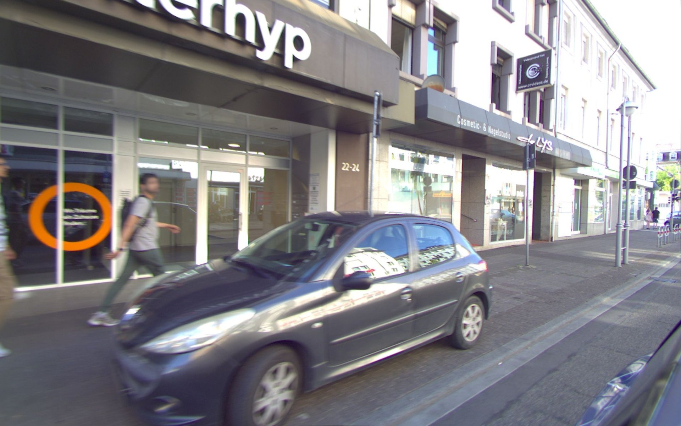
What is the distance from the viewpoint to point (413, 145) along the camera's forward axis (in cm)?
1049

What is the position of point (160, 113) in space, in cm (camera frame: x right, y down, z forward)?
(-333, -174, 669)

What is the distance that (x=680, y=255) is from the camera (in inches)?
472

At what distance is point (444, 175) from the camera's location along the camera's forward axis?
1077cm

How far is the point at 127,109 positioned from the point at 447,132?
23.0ft

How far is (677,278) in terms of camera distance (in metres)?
8.25

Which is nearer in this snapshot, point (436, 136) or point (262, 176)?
point (436, 136)

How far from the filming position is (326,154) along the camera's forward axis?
25.0 ft

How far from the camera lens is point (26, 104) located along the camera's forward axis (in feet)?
18.8

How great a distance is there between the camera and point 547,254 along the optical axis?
36.2ft

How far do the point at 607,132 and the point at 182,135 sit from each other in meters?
23.5

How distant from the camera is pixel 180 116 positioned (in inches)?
273

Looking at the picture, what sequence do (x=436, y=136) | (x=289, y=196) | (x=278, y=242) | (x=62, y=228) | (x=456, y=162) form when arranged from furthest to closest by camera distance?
(x=456, y=162) > (x=436, y=136) > (x=289, y=196) > (x=62, y=228) > (x=278, y=242)

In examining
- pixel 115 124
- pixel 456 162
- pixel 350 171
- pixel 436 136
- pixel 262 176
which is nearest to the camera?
pixel 115 124

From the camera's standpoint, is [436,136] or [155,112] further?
[436,136]

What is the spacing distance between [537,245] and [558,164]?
397 centimetres

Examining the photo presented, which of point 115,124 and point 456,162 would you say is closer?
point 115,124

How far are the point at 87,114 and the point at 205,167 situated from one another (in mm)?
2146

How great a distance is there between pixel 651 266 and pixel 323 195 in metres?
9.30

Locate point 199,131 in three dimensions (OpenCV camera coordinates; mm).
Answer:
(-3063, -1679, 7890)

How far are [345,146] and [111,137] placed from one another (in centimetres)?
446

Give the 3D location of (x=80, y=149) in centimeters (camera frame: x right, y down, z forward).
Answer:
(-430, -96, 593)

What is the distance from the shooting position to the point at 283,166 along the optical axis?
8539mm
